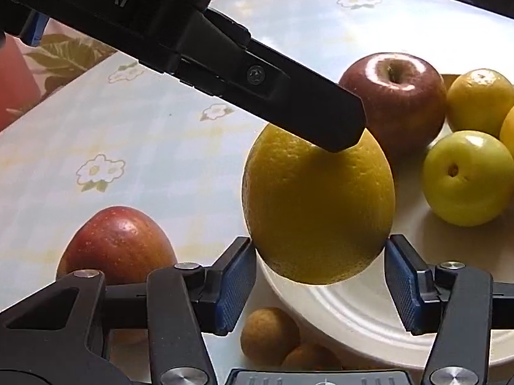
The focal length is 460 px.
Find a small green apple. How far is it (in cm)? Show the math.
Location: (469, 169)
Edge pixels: (469, 130), (469, 226)
Span in the image = 226 - 130 = 96 px
Actual span ≈ 4.6 cm
Distance from the camera = focal length × actual span / span in the image = 460 × 4.6 / 96 = 22.0 cm
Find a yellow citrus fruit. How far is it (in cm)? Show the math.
Location: (318, 210)
Edge pixels: (242, 201), (394, 210)
Span in the image = √((394 - 242)² + (210 - 201)²) = 152 px
Actual span ≈ 4.5 cm
Distance from the camera = focal length × actual span / span in the image = 460 × 4.5 / 152 = 13.6 cm
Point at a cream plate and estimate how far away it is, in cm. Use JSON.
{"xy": [353, 313], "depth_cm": 20.1}
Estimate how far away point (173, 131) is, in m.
0.343
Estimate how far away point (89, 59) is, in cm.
75.4
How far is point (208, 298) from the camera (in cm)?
9.5
